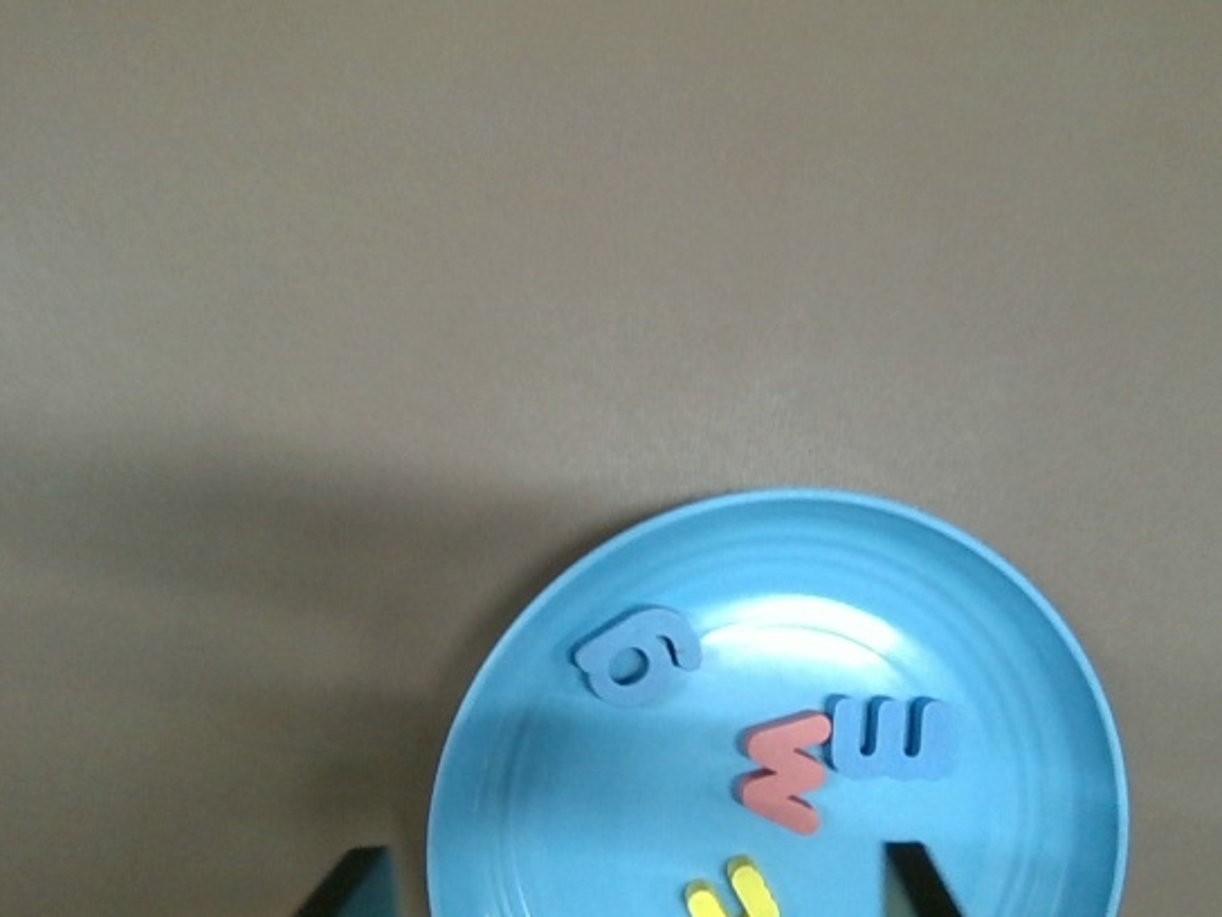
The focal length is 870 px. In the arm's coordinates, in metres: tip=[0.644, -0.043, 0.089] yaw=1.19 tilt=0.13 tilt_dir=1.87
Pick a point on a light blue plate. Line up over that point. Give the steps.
Light blue plate: at (580, 807)
Going straight down, the gripper lands at: (626, 738)
Gap right in the image ≈ -0.014 m
Gap up in the image ≈ -0.020 m
Image right, in the arm's axes = (cos(yaw), sin(yaw)) = (cos(1.19), sin(1.19)) = (0.372, 0.928)
Image up, in the arm's axes = (-sin(yaw), cos(yaw)) = (-0.928, 0.372)
Move = gap right × image right + gap up × image up = -0.014 × (0.372, 0.928) + (-0.020) × (-0.928, 0.372) = (0.013, -0.020) m
Target = tip + move = (0.644, -0.043) + (0.013, -0.020) = (0.657, -0.063) m
Length of the move = √(0.013² + (-0.020)²) = 0.024 m
Lined up to begin with (within 0.02 m)? 0.024 ≥ 0.02, so no
